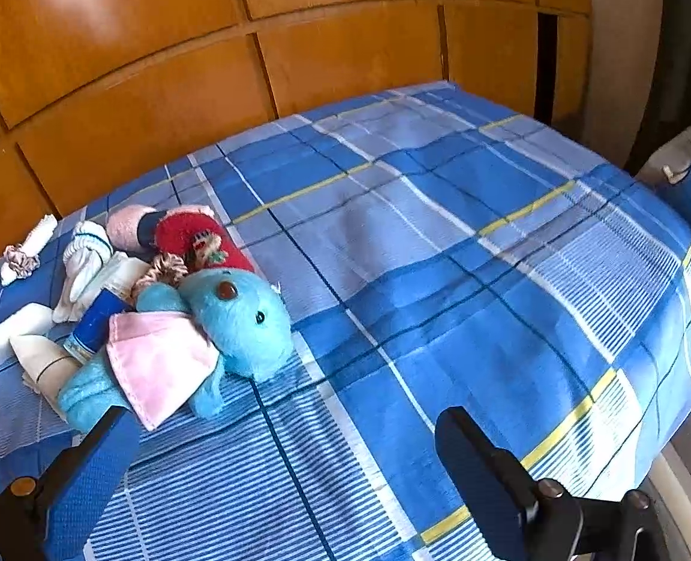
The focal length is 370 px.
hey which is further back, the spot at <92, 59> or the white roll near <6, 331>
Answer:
The spot at <92, 59>.
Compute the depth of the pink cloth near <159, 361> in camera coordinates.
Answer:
~17.6 cm.
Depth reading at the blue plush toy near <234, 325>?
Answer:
~18.5 cm.
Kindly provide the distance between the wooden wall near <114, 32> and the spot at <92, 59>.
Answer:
~4.8 cm.
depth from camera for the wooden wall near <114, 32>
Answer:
~34.1 cm.
